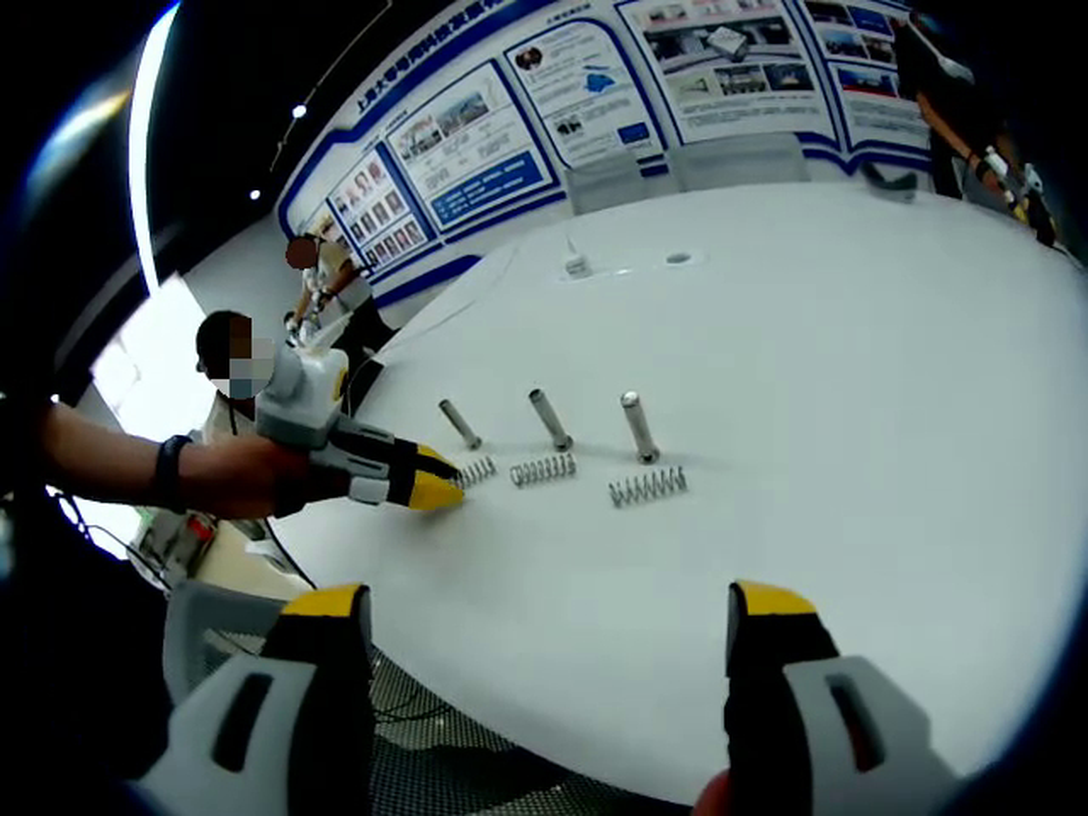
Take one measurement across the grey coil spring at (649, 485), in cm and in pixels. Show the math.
Actual size ~ 5.2 cm
Opposite edges: (610, 497), (684, 476)
Size in the image = sqrt((684 - 610)**2 + (497 - 476)**2) = 77 px
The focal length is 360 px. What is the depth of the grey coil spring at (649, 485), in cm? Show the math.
Depth = focal length * actual size / size in the image = 360 * 5.2 / 77 = 24.3 cm
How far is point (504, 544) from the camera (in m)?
0.250
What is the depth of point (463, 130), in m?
1.816
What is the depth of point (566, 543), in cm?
23.1
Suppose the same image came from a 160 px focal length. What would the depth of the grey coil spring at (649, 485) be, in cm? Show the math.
Depth = focal length * actual size / size in the image = 160 * 5.2 / 77 = 10.8 cm
